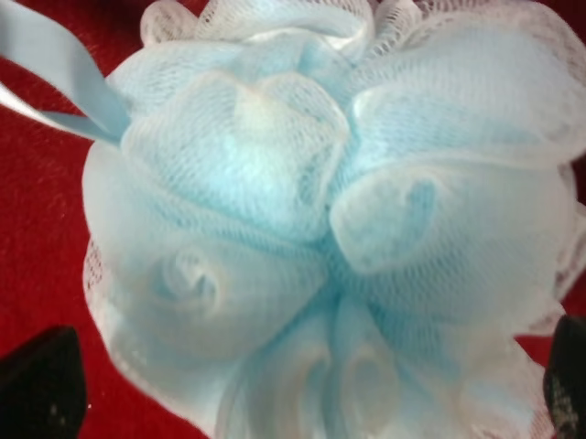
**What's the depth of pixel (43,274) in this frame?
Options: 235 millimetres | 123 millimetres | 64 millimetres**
235 millimetres

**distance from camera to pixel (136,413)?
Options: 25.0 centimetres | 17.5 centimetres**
25.0 centimetres

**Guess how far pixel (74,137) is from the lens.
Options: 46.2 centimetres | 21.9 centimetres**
21.9 centimetres

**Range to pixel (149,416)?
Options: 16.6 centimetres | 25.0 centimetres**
25.0 centimetres

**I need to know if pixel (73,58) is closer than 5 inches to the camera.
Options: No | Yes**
No

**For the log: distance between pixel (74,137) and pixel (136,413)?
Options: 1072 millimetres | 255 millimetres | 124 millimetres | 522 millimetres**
124 millimetres

